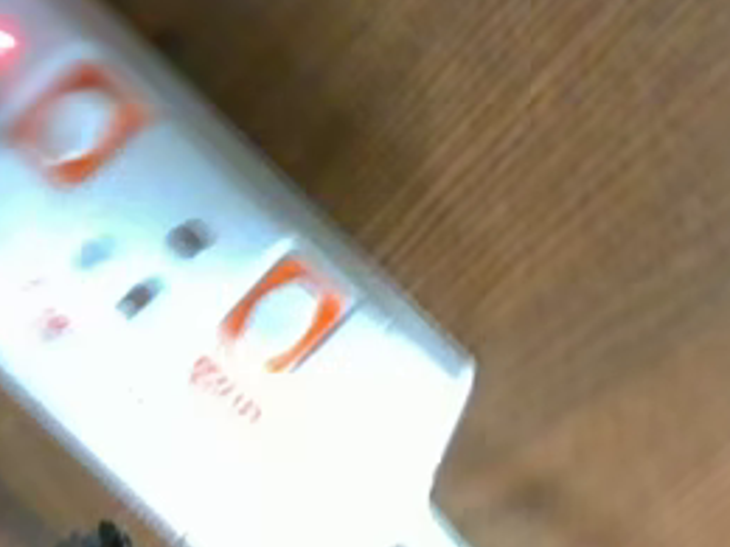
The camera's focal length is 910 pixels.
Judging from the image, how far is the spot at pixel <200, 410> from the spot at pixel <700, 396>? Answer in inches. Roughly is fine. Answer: 4 in
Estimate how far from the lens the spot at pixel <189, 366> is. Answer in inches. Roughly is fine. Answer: 8 in
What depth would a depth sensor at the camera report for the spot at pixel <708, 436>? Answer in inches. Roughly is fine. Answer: 7 in
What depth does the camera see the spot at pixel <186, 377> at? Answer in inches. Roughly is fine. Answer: 8 in
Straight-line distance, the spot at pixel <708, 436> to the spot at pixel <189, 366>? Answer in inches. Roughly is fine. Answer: 4 in
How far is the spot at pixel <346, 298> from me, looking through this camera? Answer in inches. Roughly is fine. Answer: 7 in
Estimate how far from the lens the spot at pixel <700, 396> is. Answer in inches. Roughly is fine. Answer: 7 in
